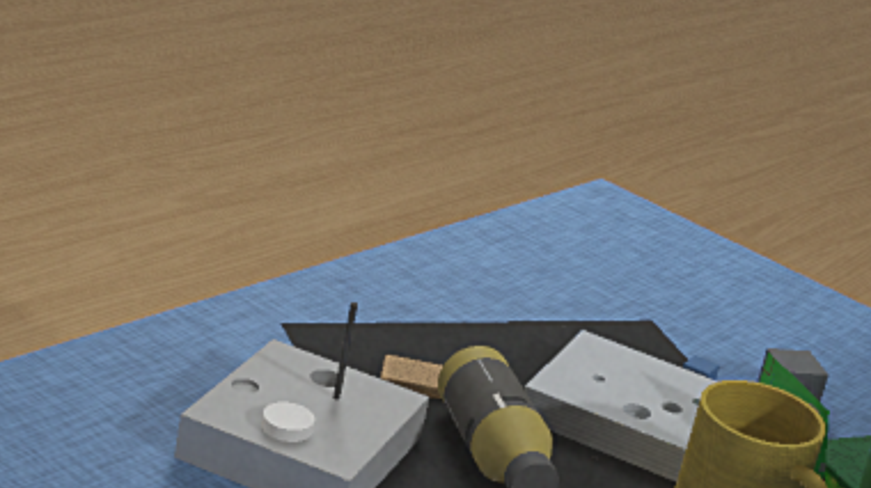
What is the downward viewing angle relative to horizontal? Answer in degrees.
24
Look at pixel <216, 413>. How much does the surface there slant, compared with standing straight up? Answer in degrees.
89
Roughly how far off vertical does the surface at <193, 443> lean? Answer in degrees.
0
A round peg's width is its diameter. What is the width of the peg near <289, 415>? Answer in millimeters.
30
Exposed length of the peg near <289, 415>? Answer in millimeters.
8
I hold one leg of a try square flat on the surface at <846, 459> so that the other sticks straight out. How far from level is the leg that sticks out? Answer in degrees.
90
